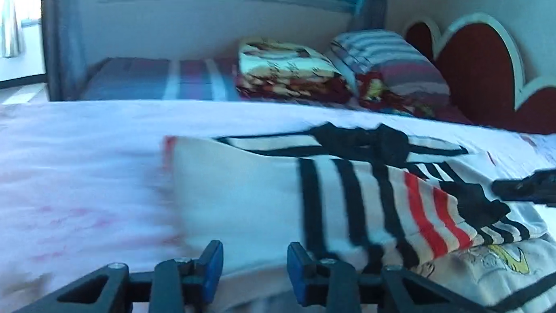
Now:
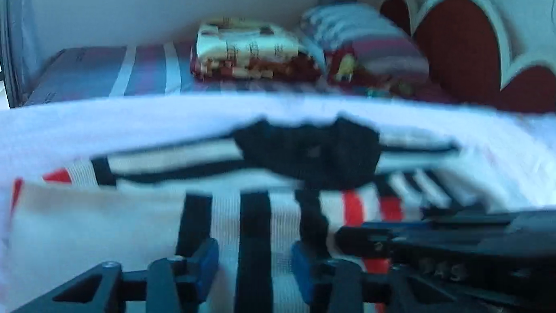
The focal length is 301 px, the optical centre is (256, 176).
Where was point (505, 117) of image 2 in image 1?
[514, 134]
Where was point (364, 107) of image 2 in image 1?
[396, 120]
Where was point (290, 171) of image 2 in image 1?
[353, 155]
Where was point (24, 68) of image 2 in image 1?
[70, 72]
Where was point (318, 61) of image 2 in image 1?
[350, 83]
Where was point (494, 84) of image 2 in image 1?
[508, 107]
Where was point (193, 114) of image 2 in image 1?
[277, 115]
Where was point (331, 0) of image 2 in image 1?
[360, 26]
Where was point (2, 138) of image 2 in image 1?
[118, 118]
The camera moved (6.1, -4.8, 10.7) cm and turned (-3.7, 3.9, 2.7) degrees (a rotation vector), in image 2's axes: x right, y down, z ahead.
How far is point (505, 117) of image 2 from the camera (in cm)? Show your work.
Match in image 1: (514, 134)
Lens distortion: too large to triangulate
Depth: about 50.9 cm
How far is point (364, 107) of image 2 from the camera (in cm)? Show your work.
Match in image 1: (396, 120)
Lens distortion: too large to triangulate
Depth: about 37.1 cm
